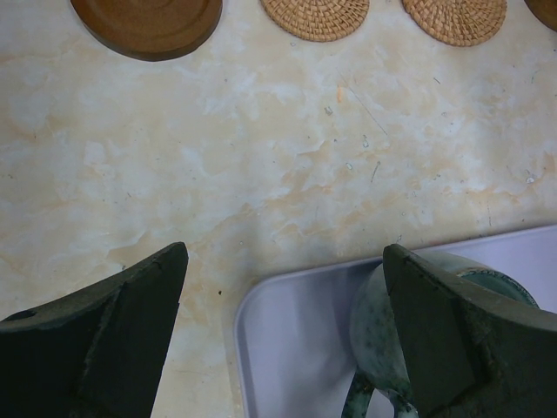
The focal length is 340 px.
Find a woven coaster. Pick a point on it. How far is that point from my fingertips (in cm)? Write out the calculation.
Where the fingertips would meet: at (285, 253), depth: about 14.9 cm
Woven coaster: at (322, 21), depth: about 27.5 cm
Forward = object depth - fingertip depth = 27.5 - 14.9 = 12.6 cm
Right of the fingertips: about 3.1 cm
Down from the fingertips: about -17.3 cm
Total distance = sqrt(forward^2 + right^2 + down^2) = sqrt(12.6^2 + 3.1^2 + (-17.3)^2) = 21.6 cm
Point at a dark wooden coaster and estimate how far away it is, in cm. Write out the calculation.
Position in the image: (142, 30)
Edge pixels: (89, 30), (213, 30)
Size in the image = 213 - 89 = 124 px
True size: about 8.7 cm
Distance from the camera = focal length * true size / size in the image = 340 * 8.7 / 124 = 23.9 cm
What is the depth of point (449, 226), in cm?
27.4
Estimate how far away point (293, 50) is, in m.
0.272
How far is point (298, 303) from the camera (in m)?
0.240
